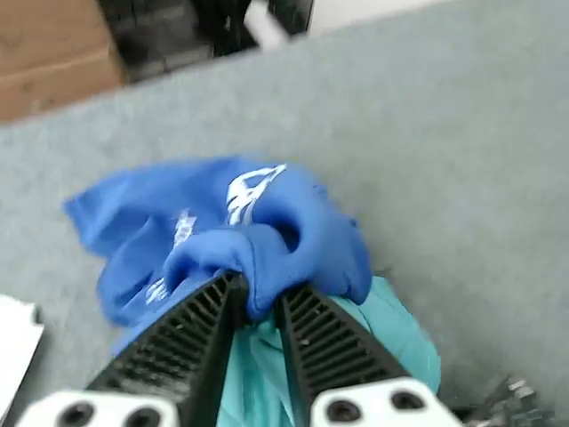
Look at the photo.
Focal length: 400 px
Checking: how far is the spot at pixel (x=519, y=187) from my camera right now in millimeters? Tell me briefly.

The camera is 402 millimetres from the spot at pixel (x=519, y=187).

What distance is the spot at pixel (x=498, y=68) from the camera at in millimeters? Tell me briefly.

About 461 millimetres.

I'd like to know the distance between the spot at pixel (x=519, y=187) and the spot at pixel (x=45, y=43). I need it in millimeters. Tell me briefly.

Best guess: 1181 millimetres.

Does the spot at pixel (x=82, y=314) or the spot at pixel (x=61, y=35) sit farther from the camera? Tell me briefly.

The spot at pixel (x=61, y=35), it's more distant.

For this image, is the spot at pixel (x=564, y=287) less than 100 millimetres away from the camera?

no

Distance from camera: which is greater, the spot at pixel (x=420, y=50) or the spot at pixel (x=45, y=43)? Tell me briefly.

The spot at pixel (x=45, y=43) is further away.

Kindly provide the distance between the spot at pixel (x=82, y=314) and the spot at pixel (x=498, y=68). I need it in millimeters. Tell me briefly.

Roughly 505 millimetres.

